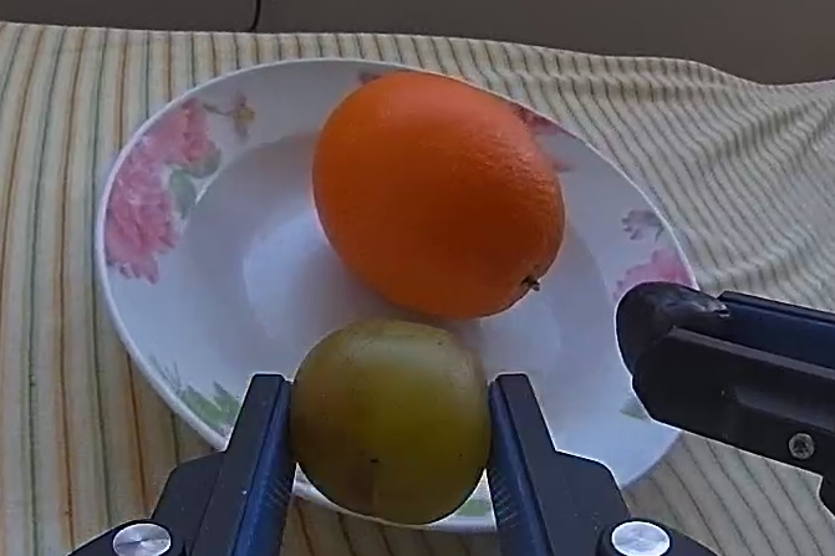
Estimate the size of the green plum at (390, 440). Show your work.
Real span ≈ 3.0 cm
Edges: (390, 317), (390, 524)
Span in the image = 524 − 317 = 207 px
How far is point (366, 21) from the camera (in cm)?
56.1
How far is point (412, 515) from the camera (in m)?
0.10
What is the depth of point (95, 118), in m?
0.26
